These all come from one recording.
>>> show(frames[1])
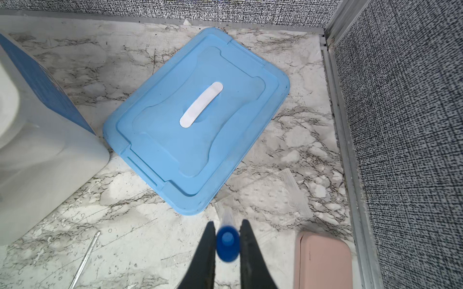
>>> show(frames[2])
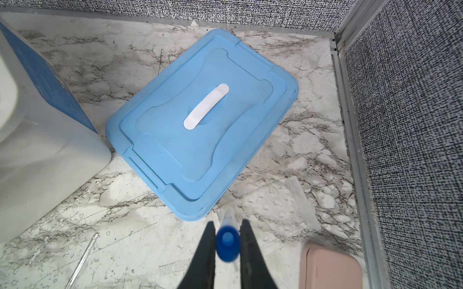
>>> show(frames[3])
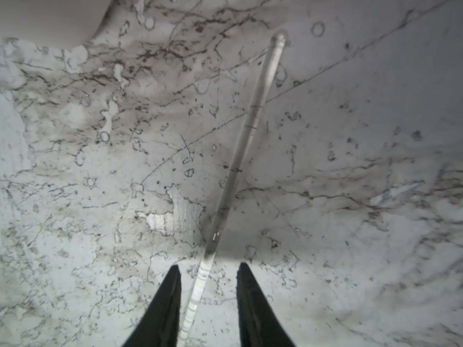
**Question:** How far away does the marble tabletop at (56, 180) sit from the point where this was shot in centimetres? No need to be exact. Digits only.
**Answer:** 10

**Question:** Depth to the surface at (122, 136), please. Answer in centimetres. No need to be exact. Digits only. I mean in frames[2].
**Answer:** 28

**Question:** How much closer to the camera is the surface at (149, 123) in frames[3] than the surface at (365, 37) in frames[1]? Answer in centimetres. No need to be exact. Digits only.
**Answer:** 25

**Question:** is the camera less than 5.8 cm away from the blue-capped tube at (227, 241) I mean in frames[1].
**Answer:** No

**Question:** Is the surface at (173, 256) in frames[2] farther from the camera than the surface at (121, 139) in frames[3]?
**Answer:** Yes

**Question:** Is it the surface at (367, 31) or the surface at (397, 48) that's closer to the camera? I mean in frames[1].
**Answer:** surface at (397, 48)

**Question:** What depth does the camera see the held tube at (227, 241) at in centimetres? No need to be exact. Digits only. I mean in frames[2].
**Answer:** 8

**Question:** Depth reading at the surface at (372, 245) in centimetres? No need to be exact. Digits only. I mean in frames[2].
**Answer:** 29

